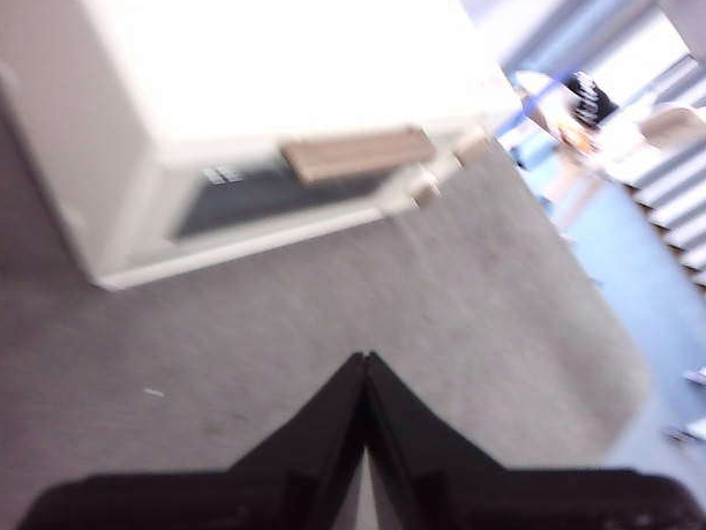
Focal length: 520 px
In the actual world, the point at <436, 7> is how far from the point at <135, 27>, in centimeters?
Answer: 30.0 centimeters
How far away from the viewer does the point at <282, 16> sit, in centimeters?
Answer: 34.4 centimeters
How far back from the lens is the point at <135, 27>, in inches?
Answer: 10.8 inches
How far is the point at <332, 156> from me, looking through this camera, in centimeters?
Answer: 33.7 centimeters
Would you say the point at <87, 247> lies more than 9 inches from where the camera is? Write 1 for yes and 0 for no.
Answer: 1
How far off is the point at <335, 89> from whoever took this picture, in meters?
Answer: 0.341 meters
